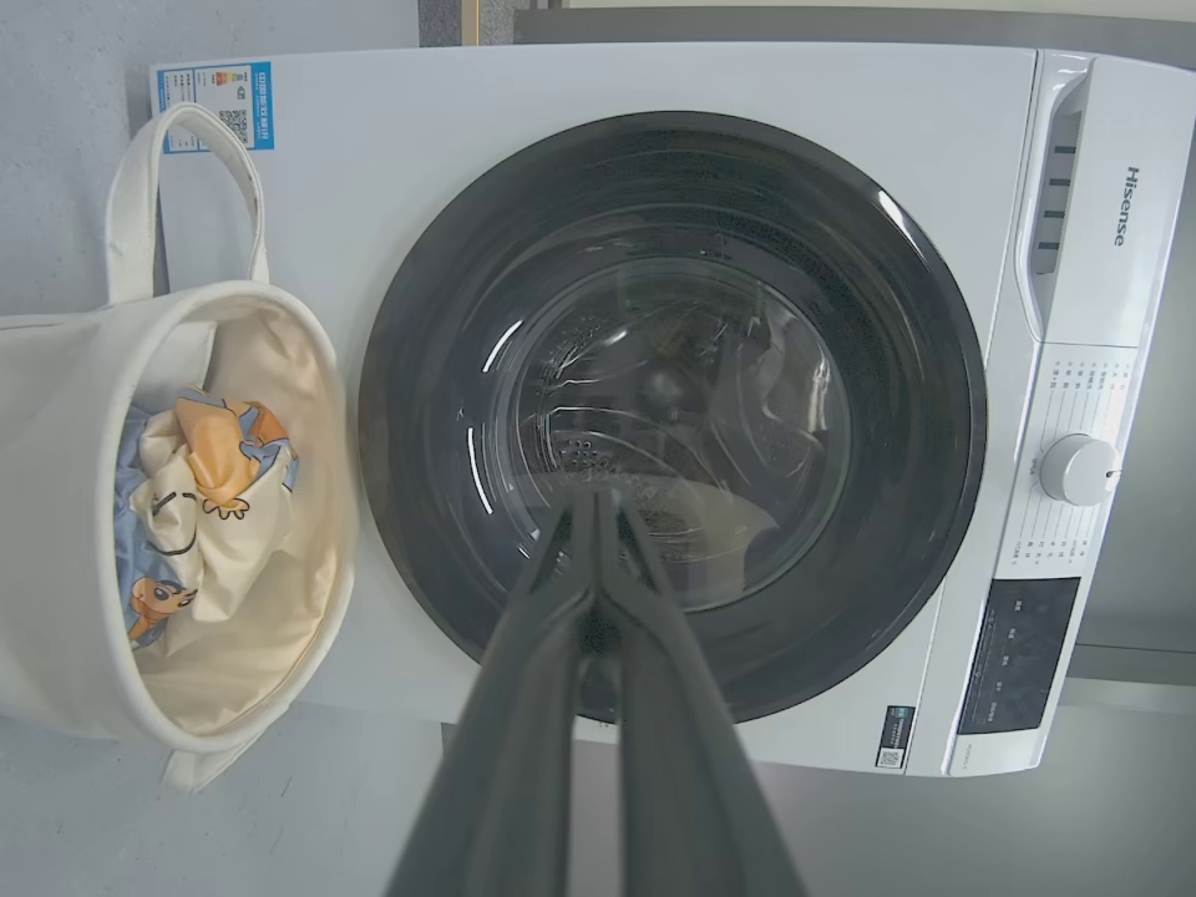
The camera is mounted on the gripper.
Relative to the white knob, which way is the printed label in the photo: right or left?
left
In the image, should the printed label move up or down to reach the white knob?
down
Is the width of the white knob larger than 0.03 m? Return a boolean.
true
